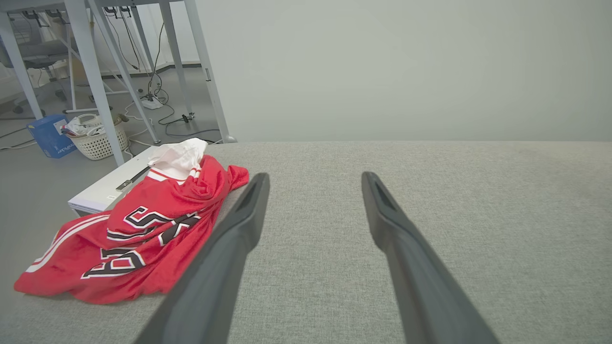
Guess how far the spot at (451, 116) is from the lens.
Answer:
0.62 m.
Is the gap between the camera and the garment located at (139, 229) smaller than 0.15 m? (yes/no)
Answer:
No.
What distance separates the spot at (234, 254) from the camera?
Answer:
0.07 m.
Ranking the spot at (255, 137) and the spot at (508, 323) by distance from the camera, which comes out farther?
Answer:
The spot at (255, 137).
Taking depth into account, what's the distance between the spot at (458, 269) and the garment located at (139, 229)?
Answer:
0.32 m.
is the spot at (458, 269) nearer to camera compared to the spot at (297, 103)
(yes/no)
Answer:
Yes.
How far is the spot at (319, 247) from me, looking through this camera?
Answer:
0.25 m.
